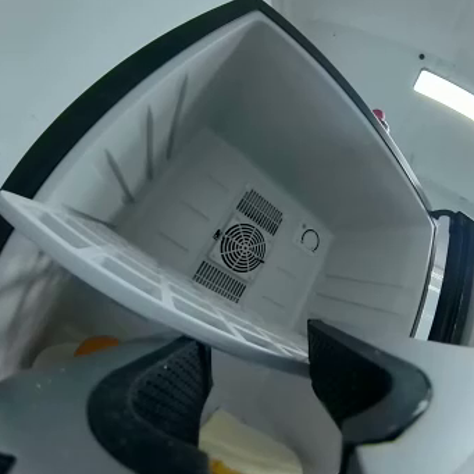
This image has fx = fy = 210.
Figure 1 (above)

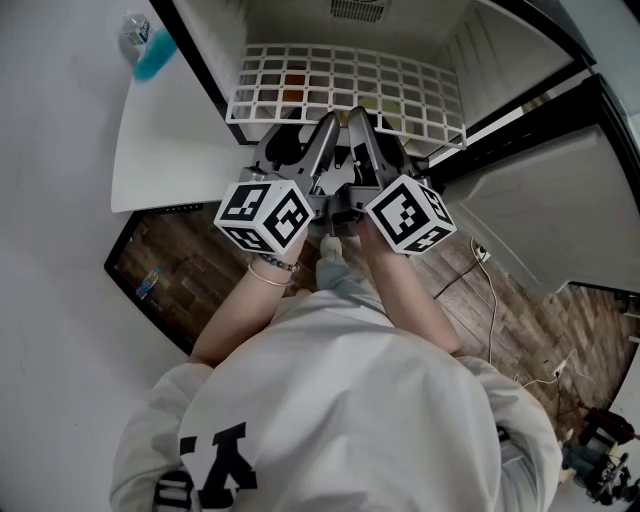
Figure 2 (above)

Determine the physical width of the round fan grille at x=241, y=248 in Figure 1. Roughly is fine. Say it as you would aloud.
Eight centimetres.
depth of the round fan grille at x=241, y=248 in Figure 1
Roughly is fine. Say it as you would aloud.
Thirty-three centimetres.
